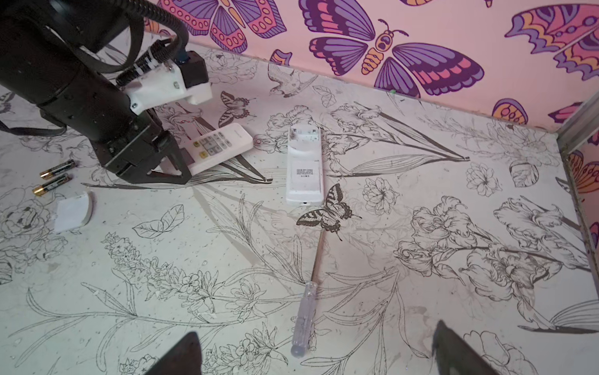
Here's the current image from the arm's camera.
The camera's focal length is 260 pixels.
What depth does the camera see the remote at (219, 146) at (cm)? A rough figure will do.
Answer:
42
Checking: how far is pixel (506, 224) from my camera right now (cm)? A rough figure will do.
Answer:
36
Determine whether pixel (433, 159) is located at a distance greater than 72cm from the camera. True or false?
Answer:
False
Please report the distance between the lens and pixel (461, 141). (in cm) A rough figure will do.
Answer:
46
